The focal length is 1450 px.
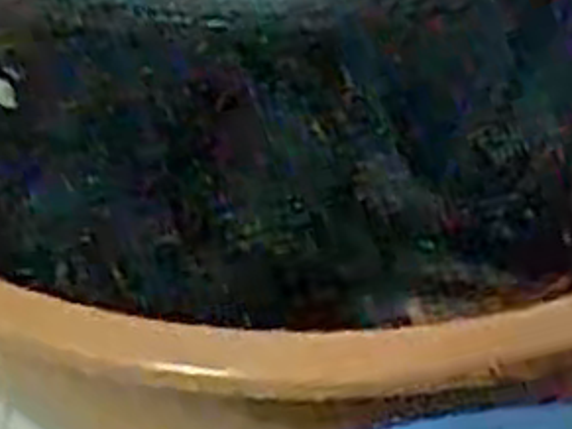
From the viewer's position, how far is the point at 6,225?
0.65 metres

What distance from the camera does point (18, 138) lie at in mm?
638

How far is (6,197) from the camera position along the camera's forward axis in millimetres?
647

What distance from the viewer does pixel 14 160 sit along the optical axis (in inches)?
25.18

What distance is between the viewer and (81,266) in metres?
0.67

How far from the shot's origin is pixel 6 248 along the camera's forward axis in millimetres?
660

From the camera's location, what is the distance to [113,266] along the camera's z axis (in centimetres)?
67.2
